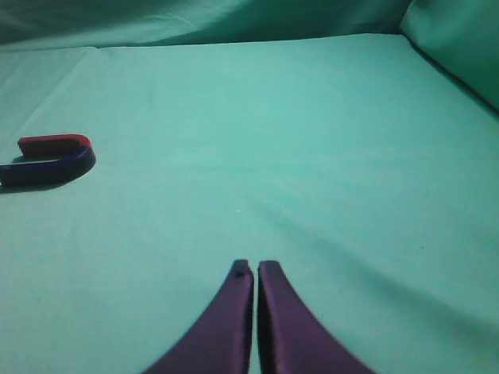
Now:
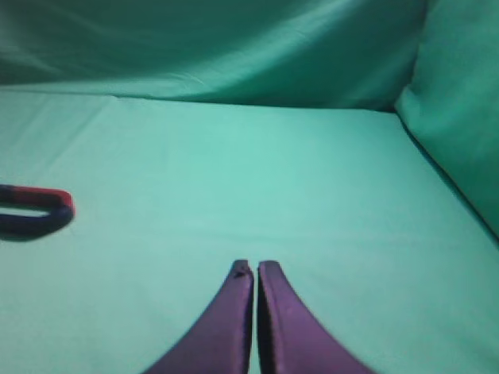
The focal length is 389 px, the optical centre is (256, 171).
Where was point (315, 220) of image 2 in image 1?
[322, 142]
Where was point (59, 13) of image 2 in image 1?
out of view
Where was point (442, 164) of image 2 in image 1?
[460, 74]
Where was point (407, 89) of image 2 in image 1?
[412, 5]
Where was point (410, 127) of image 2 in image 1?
[419, 43]
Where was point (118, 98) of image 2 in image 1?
[98, 48]
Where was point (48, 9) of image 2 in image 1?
out of view
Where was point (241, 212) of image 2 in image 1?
[240, 142]
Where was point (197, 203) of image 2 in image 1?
[190, 138]
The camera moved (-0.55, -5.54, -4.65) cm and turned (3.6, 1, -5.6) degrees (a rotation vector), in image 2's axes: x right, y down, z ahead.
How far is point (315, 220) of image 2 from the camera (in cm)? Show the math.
Same point in image 1: (322, 142)
Lens distortion: small
Corrected for the turn = (322, 142) rotated by (-3.6, -1, 5.6) degrees = (316, 173)
Parallax in y = 173 - 220 = -47 px
Pixels from centre = 173 - 171 = 2 px
Depth = (focal length · move down - pixels from centre · move ahead) / parallax = (389 · (-5.54) - 2 · (-4.65)) / (-47) = (-2155.06 - (-9.3)) / (-47) = -2145.76 / (-47) = 45.7 cm
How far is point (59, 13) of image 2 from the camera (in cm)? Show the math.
Same point in image 1: out of view, so can't triangulate
Depth by eye ≈ 63.6 cm
